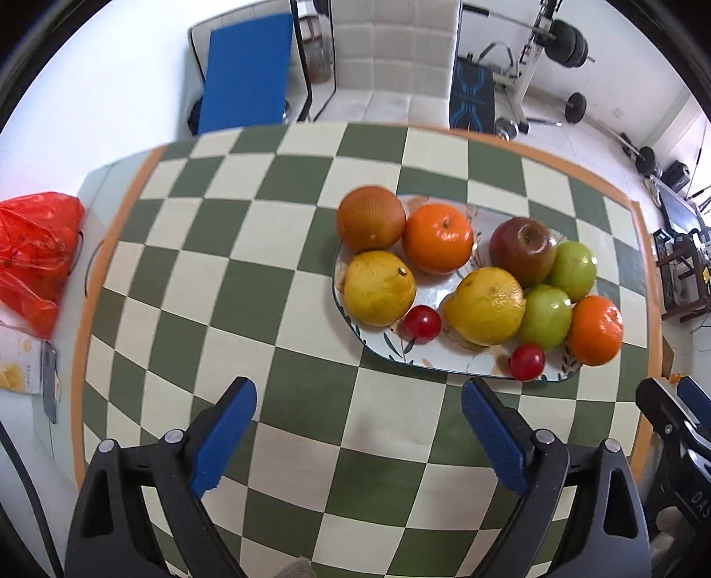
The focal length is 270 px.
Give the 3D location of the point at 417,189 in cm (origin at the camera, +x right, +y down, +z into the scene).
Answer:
(6.4, -12.1, 27.2)

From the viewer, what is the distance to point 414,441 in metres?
0.21

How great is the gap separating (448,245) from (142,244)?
37.6 centimetres

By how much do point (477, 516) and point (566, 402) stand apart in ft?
0.49

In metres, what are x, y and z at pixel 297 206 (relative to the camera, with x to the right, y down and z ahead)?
(-0.065, -0.102, 0.275)

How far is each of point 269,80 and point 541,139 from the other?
1556 mm

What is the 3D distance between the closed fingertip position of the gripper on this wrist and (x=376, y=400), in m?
0.11

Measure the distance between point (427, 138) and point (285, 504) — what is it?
0.44m

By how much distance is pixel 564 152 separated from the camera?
114.5 cm

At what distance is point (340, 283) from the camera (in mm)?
221

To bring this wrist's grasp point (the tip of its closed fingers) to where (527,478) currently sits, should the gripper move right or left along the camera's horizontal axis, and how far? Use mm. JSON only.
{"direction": "right", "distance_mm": 50}

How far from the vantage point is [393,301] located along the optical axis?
18.6 centimetres

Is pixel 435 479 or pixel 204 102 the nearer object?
pixel 435 479

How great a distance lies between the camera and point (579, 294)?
185 mm

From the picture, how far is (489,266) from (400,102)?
0.77 m

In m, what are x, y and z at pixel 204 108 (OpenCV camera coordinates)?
(-0.494, -0.623, 0.607)

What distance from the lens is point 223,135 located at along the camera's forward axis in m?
0.32

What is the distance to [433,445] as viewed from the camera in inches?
8.26

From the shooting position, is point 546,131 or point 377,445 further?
point 546,131

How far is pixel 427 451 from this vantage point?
20.9cm

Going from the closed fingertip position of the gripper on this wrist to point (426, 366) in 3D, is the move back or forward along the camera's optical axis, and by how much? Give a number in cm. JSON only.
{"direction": "forward", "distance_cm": 7.0}

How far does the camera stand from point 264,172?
0.29 metres

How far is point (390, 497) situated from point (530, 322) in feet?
0.64

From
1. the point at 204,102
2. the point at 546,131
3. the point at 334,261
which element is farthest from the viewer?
the point at 546,131

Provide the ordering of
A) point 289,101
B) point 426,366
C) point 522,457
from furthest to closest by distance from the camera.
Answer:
1. point 289,101
2. point 426,366
3. point 522,457

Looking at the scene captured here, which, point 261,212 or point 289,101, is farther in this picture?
point 289,101

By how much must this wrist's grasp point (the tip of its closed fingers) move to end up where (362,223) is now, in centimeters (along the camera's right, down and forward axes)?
(0.4, -9.1, 6.0)
